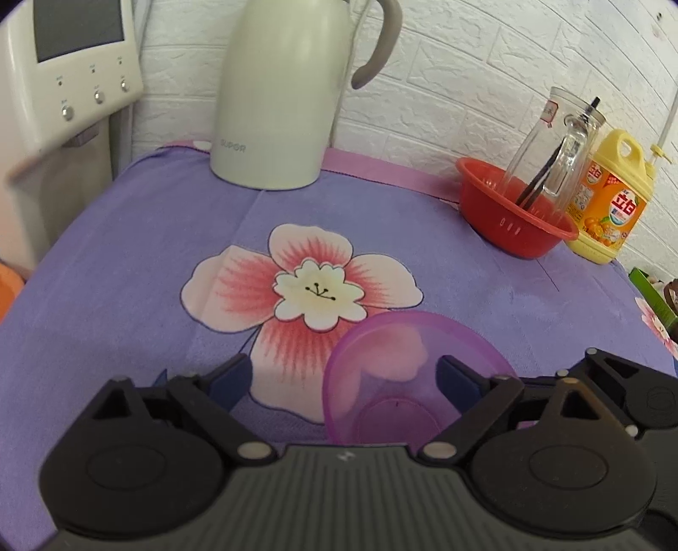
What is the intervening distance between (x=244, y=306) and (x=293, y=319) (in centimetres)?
3.0

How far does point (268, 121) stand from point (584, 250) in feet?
1.677

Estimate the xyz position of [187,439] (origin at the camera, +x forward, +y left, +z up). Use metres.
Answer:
(0.057, 0.036, -0.035)

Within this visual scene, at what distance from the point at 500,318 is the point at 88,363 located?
292mm

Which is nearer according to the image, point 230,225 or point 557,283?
point 230,225

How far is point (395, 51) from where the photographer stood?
0.324m

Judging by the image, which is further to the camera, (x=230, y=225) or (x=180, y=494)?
(x=230, y=225)

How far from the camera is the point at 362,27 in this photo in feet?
0.982

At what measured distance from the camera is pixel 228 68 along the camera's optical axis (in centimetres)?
23.1

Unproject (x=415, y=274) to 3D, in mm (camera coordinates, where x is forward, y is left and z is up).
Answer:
(254, -53, 5)

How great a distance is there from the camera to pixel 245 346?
16.2cm

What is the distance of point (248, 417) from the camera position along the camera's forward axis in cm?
13.4

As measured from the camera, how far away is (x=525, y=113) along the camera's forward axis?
0.380 metres

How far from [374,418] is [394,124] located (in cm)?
38.1

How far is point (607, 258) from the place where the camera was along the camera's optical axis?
0.433 meters

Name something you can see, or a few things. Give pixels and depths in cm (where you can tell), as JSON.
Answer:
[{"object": "tilted glass jar", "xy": [551, 144]}, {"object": "purple flowered cloth", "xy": [487, 288], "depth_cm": 27.1}]

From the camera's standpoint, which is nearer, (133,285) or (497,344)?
(133,285)

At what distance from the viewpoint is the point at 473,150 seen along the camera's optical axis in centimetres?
42.5
